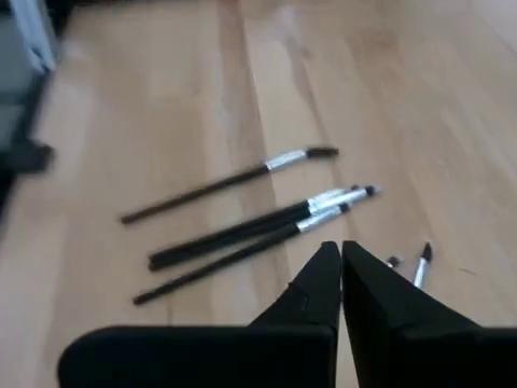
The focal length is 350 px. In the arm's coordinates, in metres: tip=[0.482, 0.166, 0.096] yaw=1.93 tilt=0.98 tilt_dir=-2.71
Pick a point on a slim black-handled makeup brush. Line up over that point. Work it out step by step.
Slim black-handled makeup brush: pixel (303, 226)
Spot straight below the gripper: (339, 332)
Error right in the picture ~ -0.019 m
Error up in the picture ~ 0.063 m
Picture right, in the arm's axes = (cos(yaw), sin(yaw)) = (cos(1.93), sin(1.93)) = (-0.352, 0.936)
Picture up, in the arm's axes = (-sin(yaw), cos(yaw)) = (-0.936, -0.352)
Move = error right * picture right + error up * picture up = -0.019 * (-0.352, 0.936) + 0.063 * (-0.936, -0.352) = (-0.052, -0.040) m
Goal = tip + move = (0.482, 0.166) + (-0.052, -0.040) = (0.430, 0.126) m
Distance to move = sqrt((-0.052)**2 + (-0.040)**2) = 0.066 m
Lined up before moving (within 0.02 m)? 0.066 >= 0.02, so no
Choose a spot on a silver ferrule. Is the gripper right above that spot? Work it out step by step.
Silver ferrule: pixel (293, 156)
Spot straight below the gripper: (339, 332)
Error right in the picture ~ -0.026 m
Error up in the picture ~ 0.121 m
Picture right, in the arm's axes = (cos(yaw), sin(yaw)) = (cos(1.93), sin(1.93)) = (-0.352, 0.936)
Picture up, in the arm's axes = (-sin(yaw), cos(yaw)) = (-0.936, -0.352)
Move = error right * picture right + error up * picture up = -0.026 * (-0.352, 0.936) + 0.121 * (-0.936, -0.352) = (-0.104, -0.067) m
Goal = tip + move = (0.482, 0.166) + (-0.104, -0.067) = (0.378, 0.099) m
Distance to move = sqrt((-0.104)**2 + (-0.067)**2) = 0.124 m
Lined up (within 0.02 m)? 0.124 >= 0.02, so no
